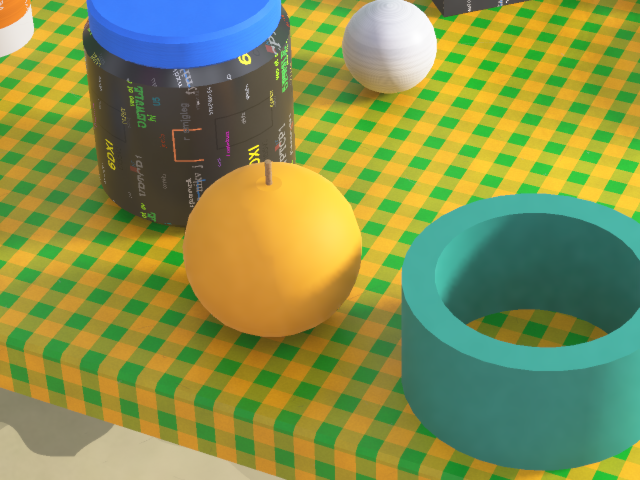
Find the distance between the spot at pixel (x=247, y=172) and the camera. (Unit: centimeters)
Roughly 71.0 centimeters from the viewpoint.
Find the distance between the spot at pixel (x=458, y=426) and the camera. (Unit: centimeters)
Roughly 67.0 centimeters from the viewpoint.
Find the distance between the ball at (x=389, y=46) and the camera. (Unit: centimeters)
Roughly 82.8 centimeters from the viewpoint.
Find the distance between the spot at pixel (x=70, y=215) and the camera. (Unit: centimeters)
Roughly 79.3 centimeters from the viewpoint.
